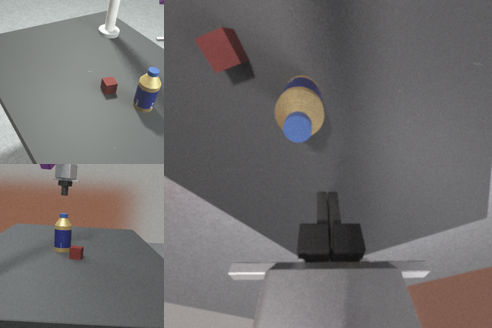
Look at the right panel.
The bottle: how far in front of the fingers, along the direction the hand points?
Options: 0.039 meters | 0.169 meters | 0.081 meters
0.081 meters
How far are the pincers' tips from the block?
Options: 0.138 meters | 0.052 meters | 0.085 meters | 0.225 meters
0.225 meters
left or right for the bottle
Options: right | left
left
